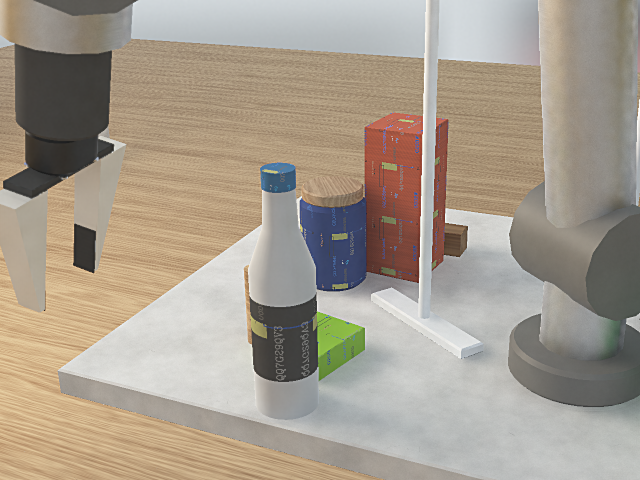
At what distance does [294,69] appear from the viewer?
17.575ft

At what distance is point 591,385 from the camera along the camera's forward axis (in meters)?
0.810

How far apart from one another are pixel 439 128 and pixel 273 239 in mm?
361

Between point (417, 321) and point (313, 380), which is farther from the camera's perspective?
point (417, 321)

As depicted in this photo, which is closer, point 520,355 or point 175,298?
point 520,355

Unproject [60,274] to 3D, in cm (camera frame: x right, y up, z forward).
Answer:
(-77.6, -10.3, 266.7)

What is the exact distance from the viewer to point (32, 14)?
1.628 feet

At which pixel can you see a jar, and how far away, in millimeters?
[335, 230], 1024 millimeters

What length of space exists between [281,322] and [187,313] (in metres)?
0.267

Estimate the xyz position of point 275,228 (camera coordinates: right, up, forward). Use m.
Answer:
(-0.038, 0.010, 0.758)

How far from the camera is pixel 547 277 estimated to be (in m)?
0.824

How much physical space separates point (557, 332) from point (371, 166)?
12.64 inches

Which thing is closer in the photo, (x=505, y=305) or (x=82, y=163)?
(x=82, y=163)

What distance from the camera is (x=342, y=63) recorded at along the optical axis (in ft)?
18.024

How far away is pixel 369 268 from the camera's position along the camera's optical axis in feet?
3.626

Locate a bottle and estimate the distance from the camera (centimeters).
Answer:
[283, 304], 76.9 centimeters

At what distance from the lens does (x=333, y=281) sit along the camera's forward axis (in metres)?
1.048

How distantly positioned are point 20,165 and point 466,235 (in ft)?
9.565

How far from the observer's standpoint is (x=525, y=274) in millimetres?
1094
